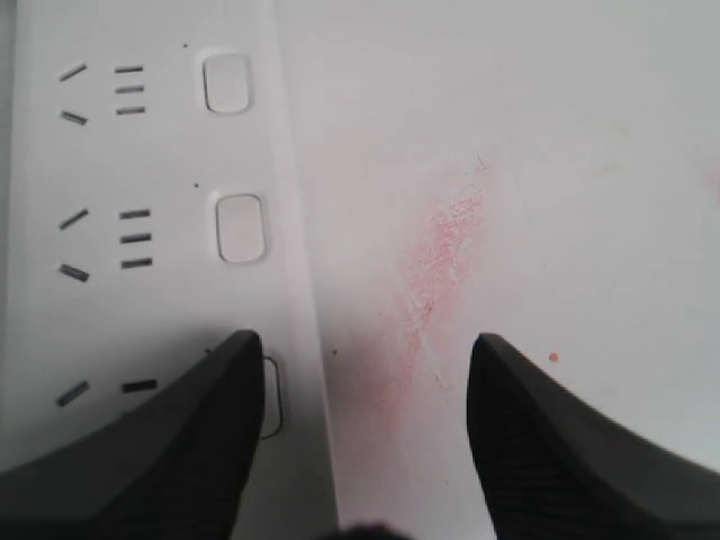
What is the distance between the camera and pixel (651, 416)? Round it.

6 in.

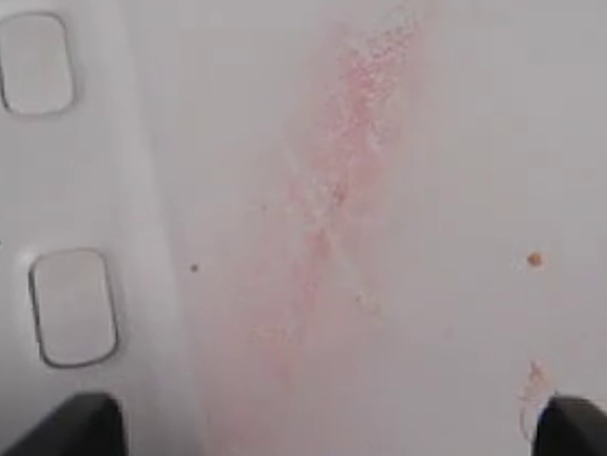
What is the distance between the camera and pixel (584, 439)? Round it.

4 in.

